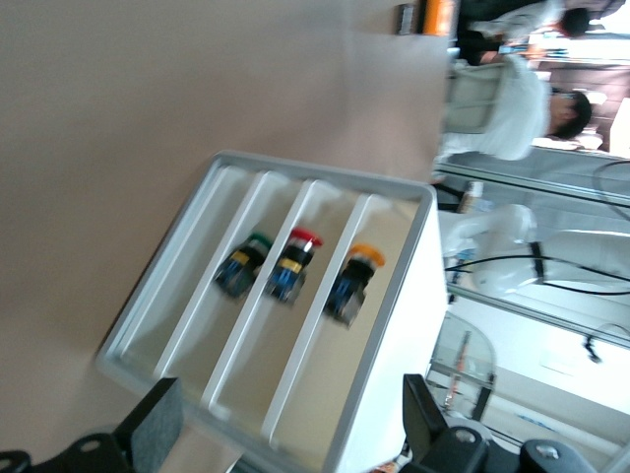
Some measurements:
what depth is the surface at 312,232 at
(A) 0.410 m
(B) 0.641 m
A
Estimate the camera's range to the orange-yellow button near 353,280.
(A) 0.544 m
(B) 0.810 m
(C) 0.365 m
C
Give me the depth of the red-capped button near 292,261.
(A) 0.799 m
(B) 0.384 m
B
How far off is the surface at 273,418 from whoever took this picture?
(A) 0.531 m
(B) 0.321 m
B
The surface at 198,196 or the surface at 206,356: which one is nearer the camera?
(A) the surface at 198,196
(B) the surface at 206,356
B
